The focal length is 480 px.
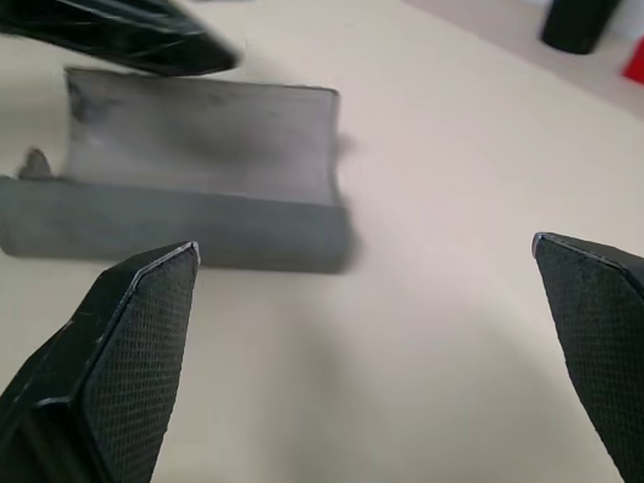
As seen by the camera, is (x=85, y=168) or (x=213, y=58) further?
(x=85, y=168)

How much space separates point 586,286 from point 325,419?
0.346 feet

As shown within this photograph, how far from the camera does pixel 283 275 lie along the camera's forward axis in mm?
216

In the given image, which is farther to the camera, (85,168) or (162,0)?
(85,168)

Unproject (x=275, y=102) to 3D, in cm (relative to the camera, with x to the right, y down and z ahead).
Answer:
(-2.5, -7.5, 25.5)

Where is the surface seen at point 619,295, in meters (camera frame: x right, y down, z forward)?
(0.045, 0.008, 0.073)

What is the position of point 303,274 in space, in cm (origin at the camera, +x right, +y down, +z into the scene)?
(-0.8, 1.5, 21.7)

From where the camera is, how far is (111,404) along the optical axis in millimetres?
62

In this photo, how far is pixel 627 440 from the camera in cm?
7.1

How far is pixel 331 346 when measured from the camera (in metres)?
0.19

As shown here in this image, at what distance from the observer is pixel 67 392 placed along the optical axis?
55 mm

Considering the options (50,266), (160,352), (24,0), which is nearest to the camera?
(160,352)

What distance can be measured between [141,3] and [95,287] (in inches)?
4.96

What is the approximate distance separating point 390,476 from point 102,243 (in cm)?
14.5

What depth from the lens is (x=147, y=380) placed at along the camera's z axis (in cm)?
7.3

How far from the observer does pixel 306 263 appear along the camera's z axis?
21.5cm

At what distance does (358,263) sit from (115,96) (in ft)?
0.51

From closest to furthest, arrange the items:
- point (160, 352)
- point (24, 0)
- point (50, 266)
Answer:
point (160, 352) → point (24, 0) → point (50, 266)

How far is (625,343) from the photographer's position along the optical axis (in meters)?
0.07

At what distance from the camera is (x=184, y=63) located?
6.83 inches

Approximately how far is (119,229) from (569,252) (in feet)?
0.57

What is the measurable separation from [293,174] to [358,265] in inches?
2.85

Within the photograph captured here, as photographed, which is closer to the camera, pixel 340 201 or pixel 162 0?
pixel 162 0
